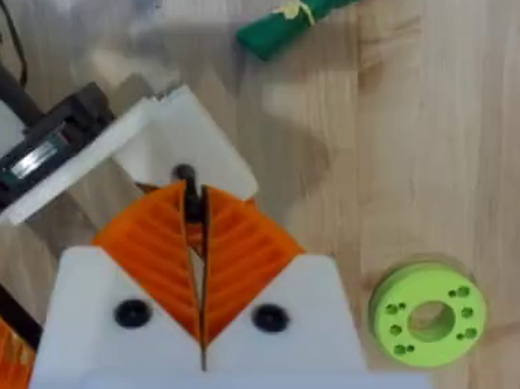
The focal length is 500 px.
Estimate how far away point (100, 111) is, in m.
0.208
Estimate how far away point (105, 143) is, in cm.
18.8
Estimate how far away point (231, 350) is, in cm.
11.4
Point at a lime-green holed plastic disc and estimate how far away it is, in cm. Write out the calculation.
Location: (426, 283)
Opposite edges: (388, 353), (464, 276)
Size in pixels = sqrt((464 - 388)^2 + (353 - 276)^2) = 108 px
Real size ≈ 8.6 cm
Depth = focal length * real size / size in pixels = 500 * 8.6 / 108 = 39.8 cm
